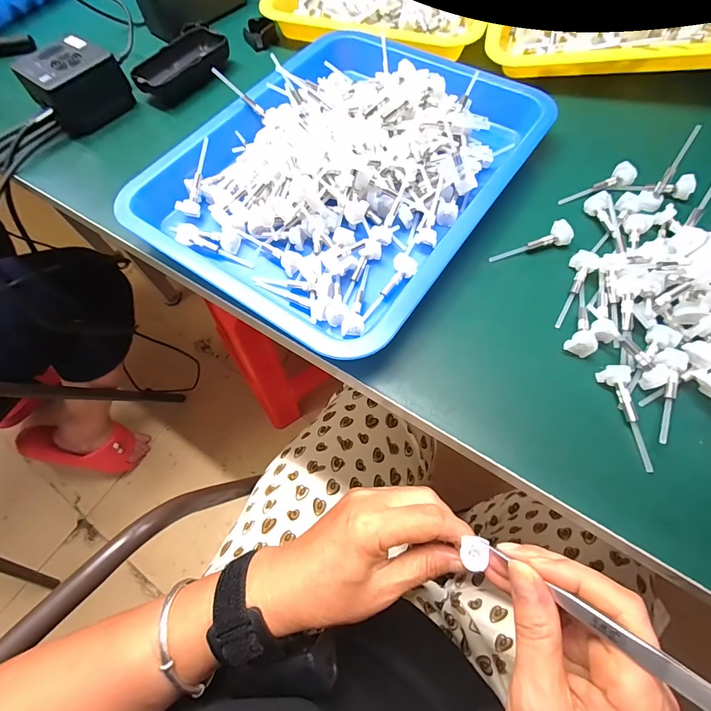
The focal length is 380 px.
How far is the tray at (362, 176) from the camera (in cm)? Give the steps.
Endpoints: (440, 58), (248, 312)
Real span ≈ 27.3 cm
Apparent span = √((440 − 248)² + (312 − 58)²) = 318 px
Depth = focal length × real span ÷ apparent span = 380 × 27.3 ÷ 318 = 32.6 cm
